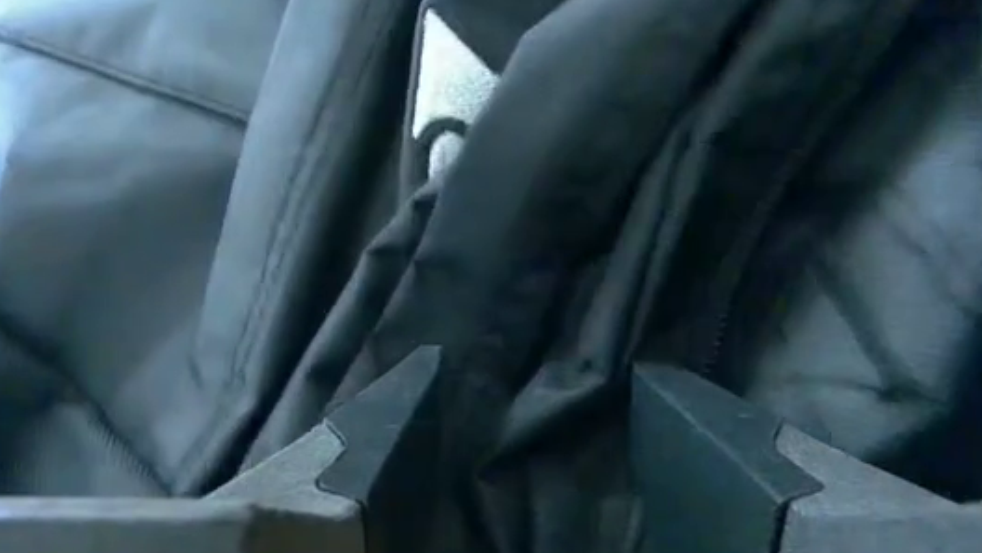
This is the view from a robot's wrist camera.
For the hand to aim right at the backpack at column 623, row 168, up or down according to its camera?
up
Estimate how far from the lens the backpack at column 623, row 168 is. No need to be exact.
9 cm
left shift needed to align gripper with the backpack at column 623, row 168? Return a boolean.
false
